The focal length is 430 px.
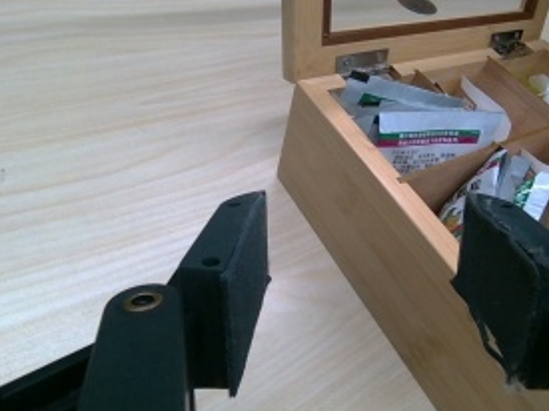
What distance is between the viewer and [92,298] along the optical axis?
0.720ft

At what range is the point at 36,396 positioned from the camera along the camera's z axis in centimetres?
6.7

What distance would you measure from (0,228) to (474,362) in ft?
0.773

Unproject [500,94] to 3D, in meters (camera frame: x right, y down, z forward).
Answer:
(0.153, -0.075, 0.277)

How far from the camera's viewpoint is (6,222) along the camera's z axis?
0.240 m

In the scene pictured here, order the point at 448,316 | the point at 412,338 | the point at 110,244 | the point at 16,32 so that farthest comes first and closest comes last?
the point at 16,32
the point at 110,244
the point at 412,338
the point at 448,316

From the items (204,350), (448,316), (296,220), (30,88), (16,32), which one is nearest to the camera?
(204,350)

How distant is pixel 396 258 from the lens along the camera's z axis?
7.70 inches

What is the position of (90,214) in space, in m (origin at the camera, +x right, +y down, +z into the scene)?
(-0.099, 0.005, 0.250)

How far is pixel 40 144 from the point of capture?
0.910 feet

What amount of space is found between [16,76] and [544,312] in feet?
1.126

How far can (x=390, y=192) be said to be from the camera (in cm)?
18.7

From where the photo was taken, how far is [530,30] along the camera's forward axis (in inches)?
12.04

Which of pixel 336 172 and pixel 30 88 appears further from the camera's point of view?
pixel 30 88

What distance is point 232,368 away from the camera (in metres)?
0.078

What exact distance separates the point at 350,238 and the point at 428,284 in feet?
0.182

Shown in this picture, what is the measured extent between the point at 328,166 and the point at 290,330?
0.282 feet

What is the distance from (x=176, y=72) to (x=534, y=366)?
32.2cm

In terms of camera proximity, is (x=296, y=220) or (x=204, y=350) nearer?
(x=204, y=350)

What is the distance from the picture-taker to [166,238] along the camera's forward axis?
0.807 ft

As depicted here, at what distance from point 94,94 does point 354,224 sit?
0.206 meters

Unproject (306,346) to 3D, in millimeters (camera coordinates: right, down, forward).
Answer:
(17, 70, 215)

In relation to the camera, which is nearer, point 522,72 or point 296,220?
point 296,220
